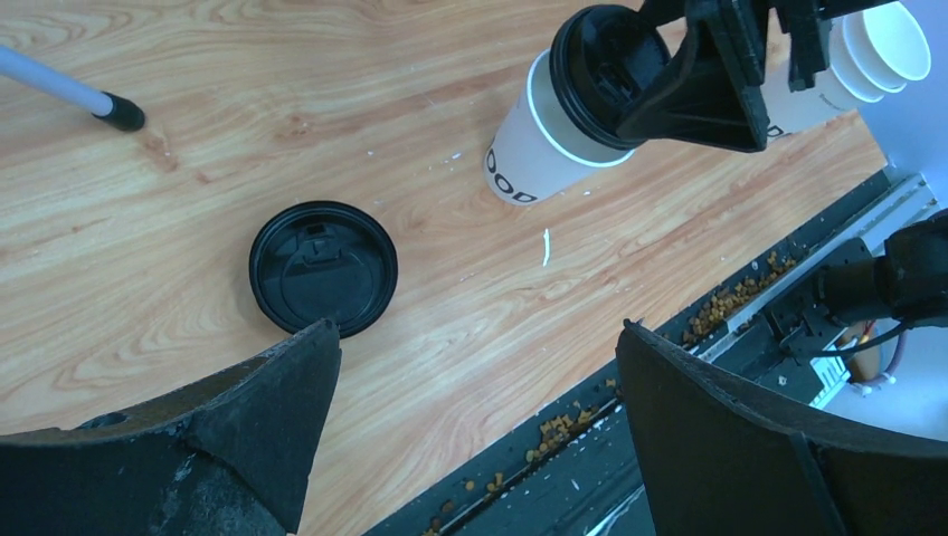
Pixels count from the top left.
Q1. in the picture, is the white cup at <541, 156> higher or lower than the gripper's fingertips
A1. higher

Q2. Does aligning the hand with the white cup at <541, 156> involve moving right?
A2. yes

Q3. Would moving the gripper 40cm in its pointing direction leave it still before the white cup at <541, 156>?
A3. no

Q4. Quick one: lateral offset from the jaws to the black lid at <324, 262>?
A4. left 10.4cm

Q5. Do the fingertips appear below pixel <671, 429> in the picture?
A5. no

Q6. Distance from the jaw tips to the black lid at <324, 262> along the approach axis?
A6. 12.6cm

